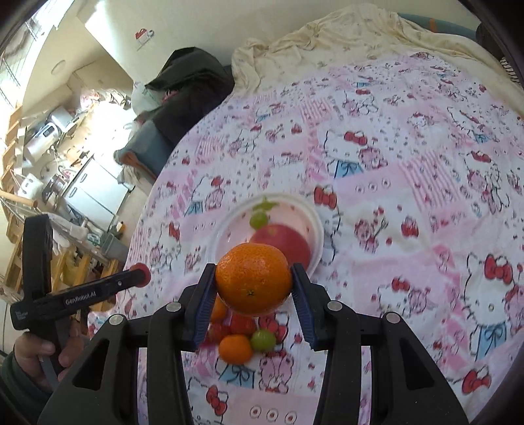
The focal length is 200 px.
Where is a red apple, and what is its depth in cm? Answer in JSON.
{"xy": [281, 236], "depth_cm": 24.6}
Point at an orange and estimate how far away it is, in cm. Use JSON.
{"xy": [252, 275], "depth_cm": 9.8}
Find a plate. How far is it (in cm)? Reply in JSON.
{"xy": [293, 211], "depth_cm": 32.9}
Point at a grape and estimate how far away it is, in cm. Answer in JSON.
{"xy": [259, 219], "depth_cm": 33.7}
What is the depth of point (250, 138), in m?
0.52
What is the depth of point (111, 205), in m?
2.18
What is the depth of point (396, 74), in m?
0.39
